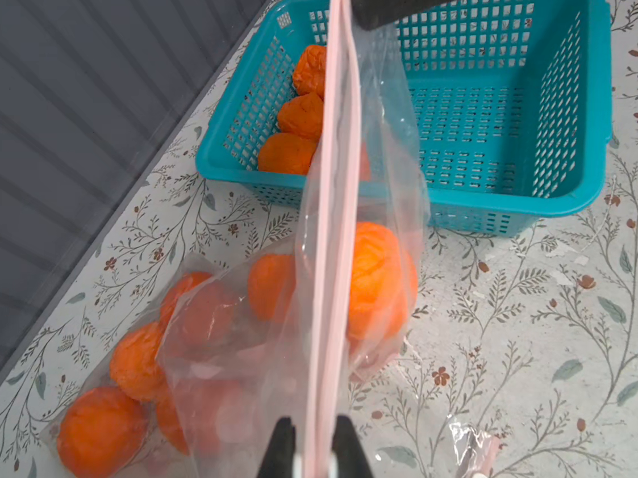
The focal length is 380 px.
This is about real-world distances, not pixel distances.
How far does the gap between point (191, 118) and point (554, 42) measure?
0.49 meters

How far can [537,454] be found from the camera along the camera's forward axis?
291 mm

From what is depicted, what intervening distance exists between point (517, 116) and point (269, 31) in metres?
0.30

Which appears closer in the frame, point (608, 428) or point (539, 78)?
point (608, 428)

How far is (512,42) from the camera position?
16.28 inches

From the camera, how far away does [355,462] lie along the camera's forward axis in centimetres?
7.9

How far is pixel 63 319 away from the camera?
49.0 centimetres

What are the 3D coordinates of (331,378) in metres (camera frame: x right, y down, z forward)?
(0.003, 0.028, 0.084)

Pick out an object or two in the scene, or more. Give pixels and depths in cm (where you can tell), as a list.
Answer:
- pink zip strip (333,233): 9.4 cm
- orange (377,280)
- teal basket (593,55): 29.9 cm

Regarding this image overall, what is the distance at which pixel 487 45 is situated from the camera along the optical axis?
1.393ft

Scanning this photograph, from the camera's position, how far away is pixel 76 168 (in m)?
0.52

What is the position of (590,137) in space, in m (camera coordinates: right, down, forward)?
(0.193, -0.069, 0.273)

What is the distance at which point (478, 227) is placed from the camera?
13.88 inches

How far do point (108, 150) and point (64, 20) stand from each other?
0.16 meters

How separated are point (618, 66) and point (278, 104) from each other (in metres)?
0.38

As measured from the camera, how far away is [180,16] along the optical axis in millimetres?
582

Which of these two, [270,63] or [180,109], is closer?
[270,63]

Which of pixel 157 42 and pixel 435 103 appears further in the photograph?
pixel 157 42
